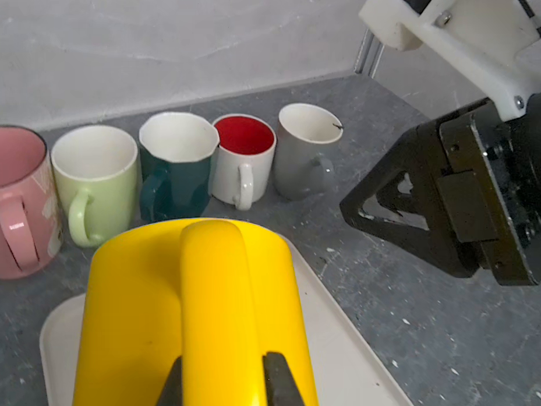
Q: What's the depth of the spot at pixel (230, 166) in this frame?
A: 46.1 cm.
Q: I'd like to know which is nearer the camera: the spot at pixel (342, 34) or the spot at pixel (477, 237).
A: The spot at pixel (477, 237).
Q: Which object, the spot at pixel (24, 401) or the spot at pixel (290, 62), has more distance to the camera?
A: The spot at pixel (290, 62).
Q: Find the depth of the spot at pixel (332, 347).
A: 40.0 cm.
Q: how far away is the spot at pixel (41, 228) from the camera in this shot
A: 35.5 cm.
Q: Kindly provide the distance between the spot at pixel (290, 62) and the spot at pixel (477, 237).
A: 66.9 cm.
